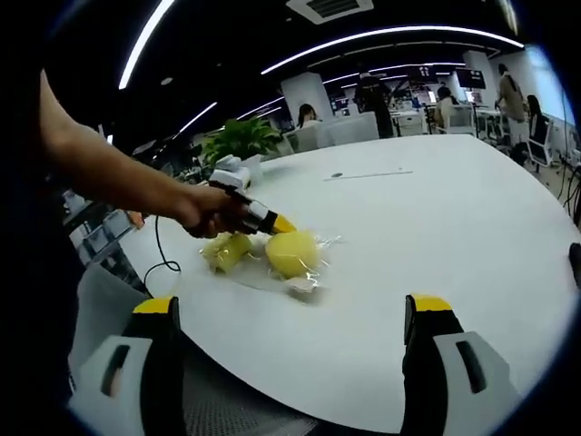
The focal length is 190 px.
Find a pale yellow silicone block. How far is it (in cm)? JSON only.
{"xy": [224, 252], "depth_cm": 34.5}
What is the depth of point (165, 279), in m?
0.379
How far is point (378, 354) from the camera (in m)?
0.137
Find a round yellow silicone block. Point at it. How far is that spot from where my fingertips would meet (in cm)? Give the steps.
Where the fingertips would meet: at (308, 293), depth: about 12.8 cm
Round yellow silicone block: at (291, 252), depth: about 27.3 cm
Forward = object depth - fingertip depth = 27.3 - 12.8 = 14.5 cm
Right of the fingertips: about -1.2 cm
Down from the fingertips: about -0.3 cm
Distance = sqrt(forward^2 + right^2 + down^2) = sqrt(14.5^2 + (-1.2)^2 + (-0.3)^2) = 14.6 cm
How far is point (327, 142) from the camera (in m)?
1.298
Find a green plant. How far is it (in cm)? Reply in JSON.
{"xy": [247, 138], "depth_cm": 79.0}
